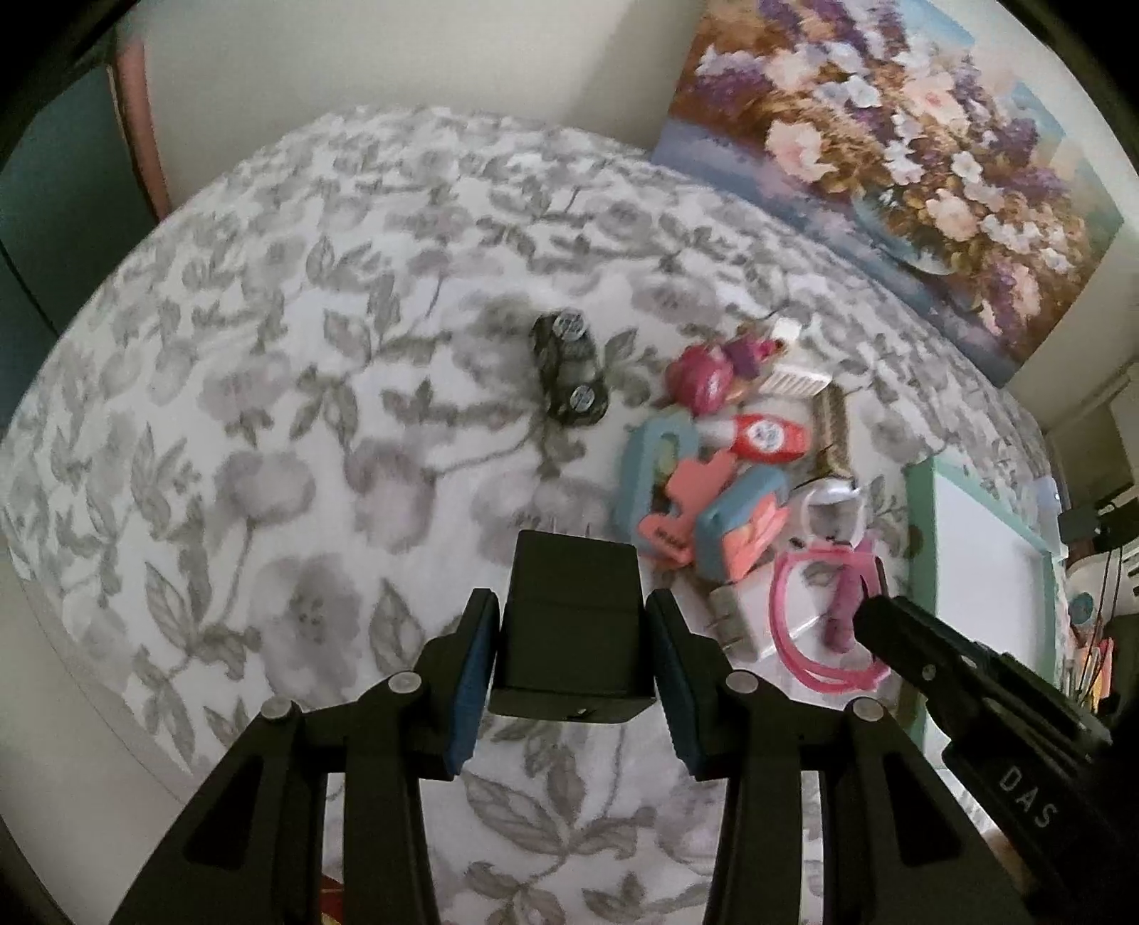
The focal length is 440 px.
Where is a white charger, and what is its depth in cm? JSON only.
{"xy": [740, 619], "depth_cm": 18.9}
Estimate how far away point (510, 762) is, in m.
0.167
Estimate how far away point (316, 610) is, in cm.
17.7
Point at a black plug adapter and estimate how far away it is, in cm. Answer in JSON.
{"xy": [569, 627], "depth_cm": 10.9}
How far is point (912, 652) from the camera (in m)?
0.101
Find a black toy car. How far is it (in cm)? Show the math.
Location: (569, 366)
Edges: (540, 375), (599, 362)
Size in the image = √((599 − 540)² + (375 − 362)²) = 60 px
Physical size ≈ 3.3 cm
Distance = focal length × physical size ÷ size in the image = 440 × 3.3 ÷ 60 = 24.2 cm
